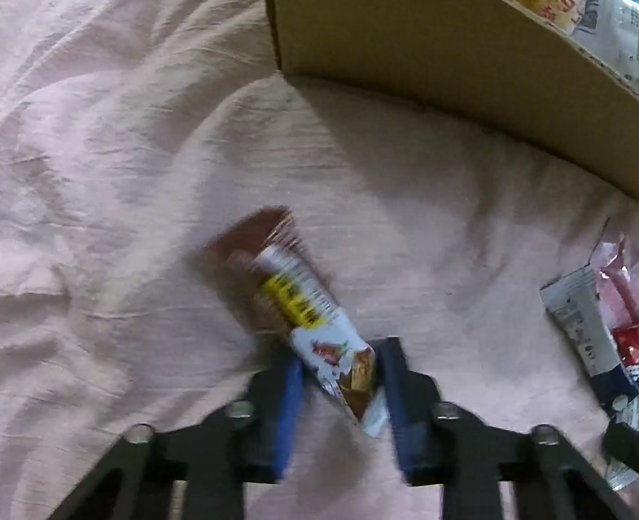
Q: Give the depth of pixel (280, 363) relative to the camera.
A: 100 mm.
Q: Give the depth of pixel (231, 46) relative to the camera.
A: 120 mm.
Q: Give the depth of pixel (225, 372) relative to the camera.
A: 102 mm.
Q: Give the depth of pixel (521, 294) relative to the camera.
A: 120 mm.
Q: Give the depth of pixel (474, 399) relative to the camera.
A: 112 mm.
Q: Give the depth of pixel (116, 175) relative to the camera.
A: 103 mm.
